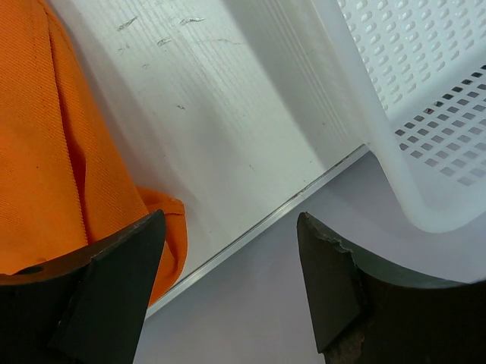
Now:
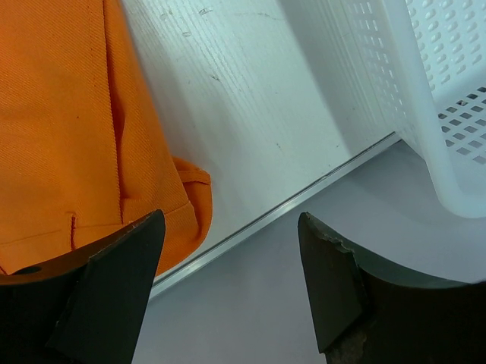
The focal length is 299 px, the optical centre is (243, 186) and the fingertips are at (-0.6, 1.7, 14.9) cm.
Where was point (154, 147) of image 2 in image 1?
[119, 190]
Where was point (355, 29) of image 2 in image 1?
[315, 49]
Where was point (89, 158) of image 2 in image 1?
[54, 207]
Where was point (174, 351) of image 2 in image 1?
out of view
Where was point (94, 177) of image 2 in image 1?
[60, 226]
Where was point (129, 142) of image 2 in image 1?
[92, 191]
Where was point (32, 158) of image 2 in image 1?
out of view
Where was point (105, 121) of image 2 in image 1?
[65, 171]
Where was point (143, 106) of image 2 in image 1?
[103, 152]
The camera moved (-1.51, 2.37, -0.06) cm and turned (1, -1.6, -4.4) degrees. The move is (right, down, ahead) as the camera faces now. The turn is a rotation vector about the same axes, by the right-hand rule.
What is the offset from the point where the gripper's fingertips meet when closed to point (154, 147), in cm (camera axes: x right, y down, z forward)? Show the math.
Match in image 1: (119, 190)
Lens distortion: small
Without the rotation = (119, 190) rotated by (-1, 1.6, 4.4) degrees = (129, 186)
Parallax in y = 186 − 147 = 39 px
Pixels from centre = 186 − 186 = 0 px
Depth = (focal length × move down − pixels from centre × move ahead) ÷ parallax = (299 × 2.37 − 0 × (-0.06)) ÷ 39 = (708.63 − 0) ÷ 39 = 708.63 ÷ 39 = 18.2 cm
Right of the camera = (x − centre x) × depth ÷ focal length = (154 − 243) × 18.2 ÷ 299 = -5.4 cm
Down from the camera = (y − centre y) × depth ÷ focal length = (147 − 186) × 18.2 ÷ 299 = -2.4 cm
Offset = (right, down, depth) − fingertips = (-5.4, -2.4, 18.2) − (-0.6, 1.7, 14.9) = (-4.8, -4.1, 3.3) cm
Is that point where the fingertips would close? no
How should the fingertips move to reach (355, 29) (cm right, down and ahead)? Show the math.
Match in image 1: (315, 49)
Lens distortion: small
Without the rotation = (315, 49) rotated by (-1, 1.6, 4.4) degrees = (333, 60)
Parallax in y = 60 − 29 = 31 px
Pixels from centre = 60 − 186 = -126 px
Depth = (focal length × move down − pixels from centre × move ahead) ÷ parallax = (299 × 2.37 − (-126) × (-0.06)) ÷ 31 = (708.63 − 7.56) ÷ 31 = 701.07 ÷ 31 = 22.6 cm
Right of the camera ≈ 8.6 cm
Down from the camera ≈ -12.0 cm
Offset = (right, down, depth) − fingertips = (8.6, -12.0, 22.6) − (-0.6, 1.7, 14.9) = (9.2, -13.7, 7.7) cm
Is that point where the fingertips would close? no
